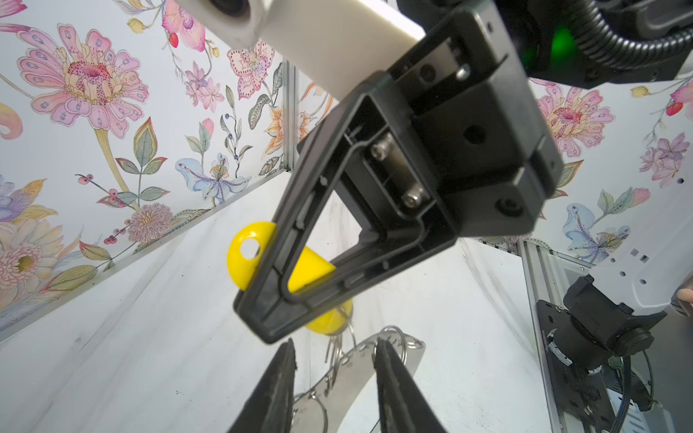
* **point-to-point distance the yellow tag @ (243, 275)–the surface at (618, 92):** 29 inches.
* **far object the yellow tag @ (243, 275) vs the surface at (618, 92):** The surface at (618, 92).
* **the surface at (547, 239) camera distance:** 27 inches.
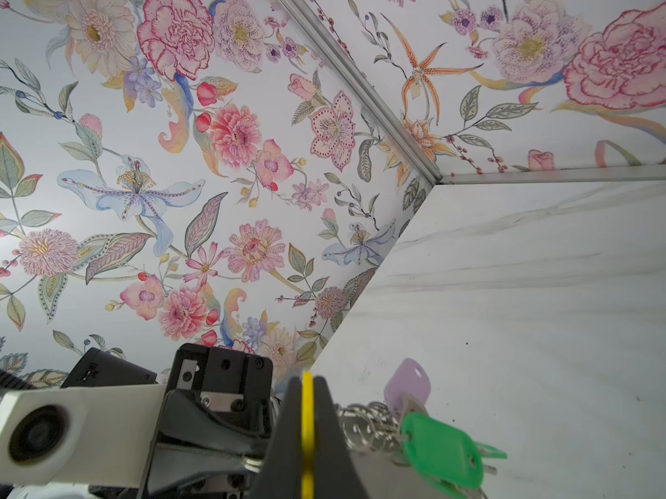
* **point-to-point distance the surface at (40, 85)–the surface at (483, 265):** 35 inches.
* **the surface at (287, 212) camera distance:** 27 inches.
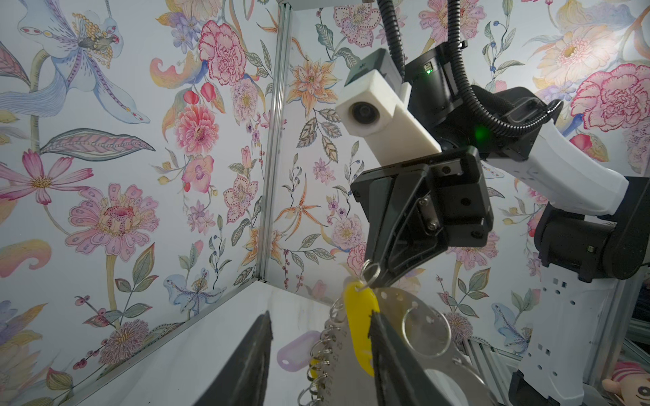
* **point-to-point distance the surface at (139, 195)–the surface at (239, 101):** 15 inches.
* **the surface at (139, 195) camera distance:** 19 inches.
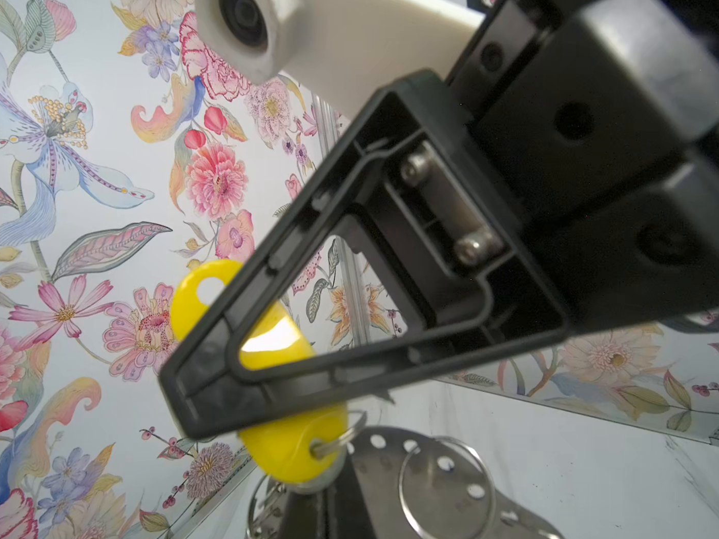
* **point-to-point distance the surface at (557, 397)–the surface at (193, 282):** 32 inches.
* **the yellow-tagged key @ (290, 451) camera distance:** 3 inches.
